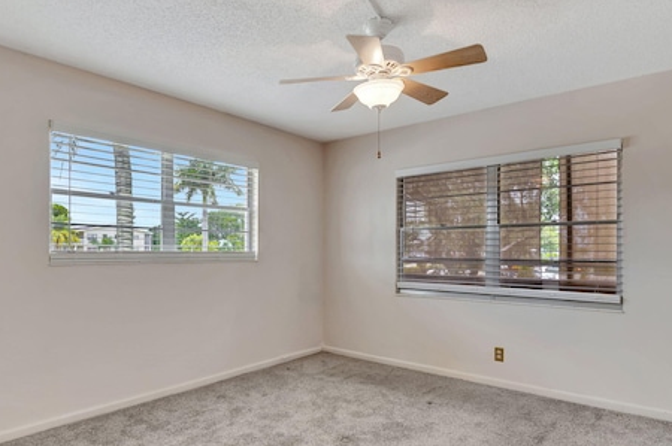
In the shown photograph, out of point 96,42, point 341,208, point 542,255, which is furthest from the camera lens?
point 341,208

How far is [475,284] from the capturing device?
13.5 feet

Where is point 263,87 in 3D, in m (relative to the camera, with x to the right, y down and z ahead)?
(-0.57, -1.03, 3.44)

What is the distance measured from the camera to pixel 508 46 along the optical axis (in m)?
2.88

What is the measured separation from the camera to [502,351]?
388cm

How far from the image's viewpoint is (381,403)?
3.39m

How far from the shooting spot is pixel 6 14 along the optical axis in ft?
7.68

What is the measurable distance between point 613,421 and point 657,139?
2007 mm

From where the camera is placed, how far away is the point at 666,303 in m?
3.22

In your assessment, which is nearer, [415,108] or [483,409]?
[483,409]

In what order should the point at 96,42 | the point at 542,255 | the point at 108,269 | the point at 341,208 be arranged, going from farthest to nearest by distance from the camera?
the point at 341,208
the point at 542,255
the point at 108,269
the point at 96,42

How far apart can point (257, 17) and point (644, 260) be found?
122 inches

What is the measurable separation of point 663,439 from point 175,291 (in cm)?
358

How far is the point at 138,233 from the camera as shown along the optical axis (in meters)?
3.38

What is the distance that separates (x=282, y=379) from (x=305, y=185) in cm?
211

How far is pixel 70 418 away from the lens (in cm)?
286

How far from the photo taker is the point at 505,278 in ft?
13.0

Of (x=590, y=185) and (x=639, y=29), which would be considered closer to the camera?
(x=639, y=29)

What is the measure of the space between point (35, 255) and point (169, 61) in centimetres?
156

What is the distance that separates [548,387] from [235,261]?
290 centimetres

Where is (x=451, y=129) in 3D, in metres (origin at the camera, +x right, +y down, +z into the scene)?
(1.07, -0.87, 4.30)

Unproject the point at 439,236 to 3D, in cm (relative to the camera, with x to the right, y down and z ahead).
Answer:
(100, 14, 439)

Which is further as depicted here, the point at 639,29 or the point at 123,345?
the point at 123,345
